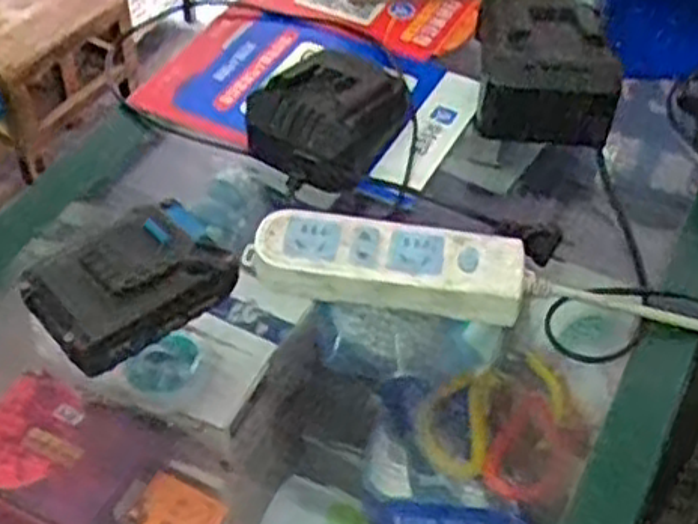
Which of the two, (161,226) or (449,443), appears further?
(449,443)

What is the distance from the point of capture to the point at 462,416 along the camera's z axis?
0.747m

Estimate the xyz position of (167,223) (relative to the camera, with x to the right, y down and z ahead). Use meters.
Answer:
(-0.111, -0.023, 0.586)

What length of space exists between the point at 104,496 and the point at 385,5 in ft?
1.525

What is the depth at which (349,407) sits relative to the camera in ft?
2.422

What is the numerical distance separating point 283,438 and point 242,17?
1.212 feet

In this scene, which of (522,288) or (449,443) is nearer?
(522,288)

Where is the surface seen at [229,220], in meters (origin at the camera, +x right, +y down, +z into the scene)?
(-0.108, -0.037, 0.870)

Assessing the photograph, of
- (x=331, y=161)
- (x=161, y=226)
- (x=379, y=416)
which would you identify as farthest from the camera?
(x=379, y=416)

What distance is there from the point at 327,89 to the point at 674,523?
1.571ft

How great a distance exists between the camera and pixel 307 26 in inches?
32.38

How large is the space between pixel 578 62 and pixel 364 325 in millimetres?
258

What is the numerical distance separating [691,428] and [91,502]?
47.2 cm

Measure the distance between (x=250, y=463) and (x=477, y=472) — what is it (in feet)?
0.555

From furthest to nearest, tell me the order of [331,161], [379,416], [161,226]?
[379,416], [331,161], [161,226]

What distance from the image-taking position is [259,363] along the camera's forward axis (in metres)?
0.732

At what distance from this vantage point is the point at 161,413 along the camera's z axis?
0.712 metres

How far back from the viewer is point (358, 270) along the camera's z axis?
58.7 centimetres

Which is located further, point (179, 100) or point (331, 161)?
point (179, 100)

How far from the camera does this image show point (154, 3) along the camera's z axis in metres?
2.410

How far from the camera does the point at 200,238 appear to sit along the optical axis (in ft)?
1.961

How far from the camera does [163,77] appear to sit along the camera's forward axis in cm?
79.3

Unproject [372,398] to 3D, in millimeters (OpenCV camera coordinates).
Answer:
(18, 104, 739)
